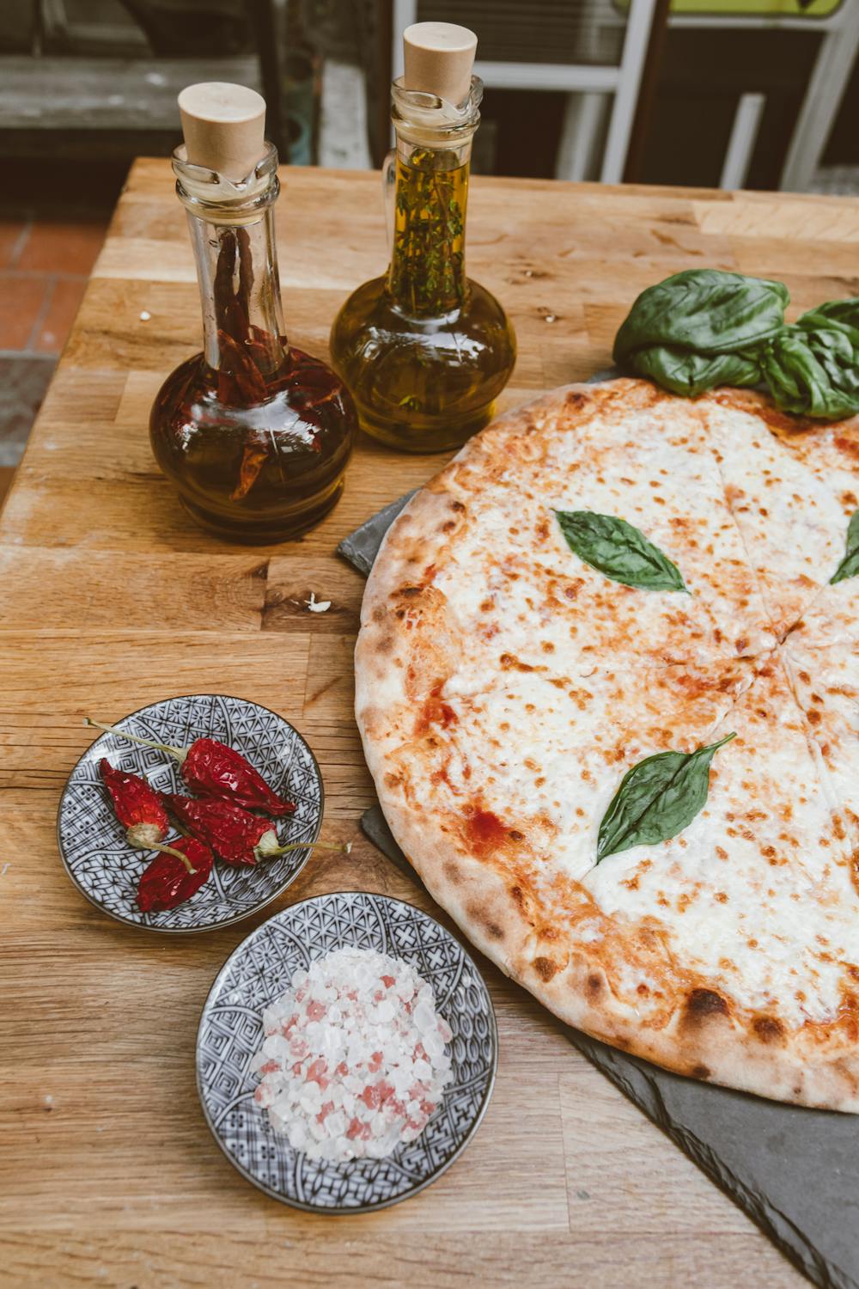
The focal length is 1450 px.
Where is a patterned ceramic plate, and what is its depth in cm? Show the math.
Location: (246, 1036)
Endpoints: (295, 1206), (386, 897)
Apparent span = sqrt((386 - 295)**2 + (1206 - 897)**2) = 322 px
Physical span ~ 9.5 cm
Depth = focal length * physical span / apparent span = 1450 * 9.5 / 322 = 42.8 cm
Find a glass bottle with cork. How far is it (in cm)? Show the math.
Location: (246, 369)
Endpoints: (216, 82), (265, 539)
Apparent span = sqrt((265 - 216)**2 + (539 - 82)**2) = 460 px
Physical span ~ 16.8 cm
Depth = focal length * physical span / apparent span = 1450 * 16.8 / 460 = 53.0 cm
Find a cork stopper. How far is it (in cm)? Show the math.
Location: (223, 126)
Endpoints: (201, 84), (246, 175)
Apparent span = sqrt((246 - 201)**2 + (175 - 84)**2) = 102 px
Physical span ~ 3.2 cm
Depth = focal length * physical span / apparent span = 1450 * 3.2 / 102 = 45.5 cm
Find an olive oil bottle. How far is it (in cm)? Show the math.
Location: (428, 290)
Endpoints: (420, 449), (439, 23)
Apparent span = sqrt((439 - 420)**2 + (449 - 23)**2) = 426 px
Physical span ~ 17.0 cm
Depth = focal length * physical span / apparent span = 1450 * 17.0 / 426 = 57.9 cm
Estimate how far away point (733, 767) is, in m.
0.512
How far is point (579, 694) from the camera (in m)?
0.526
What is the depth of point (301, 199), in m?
0.779
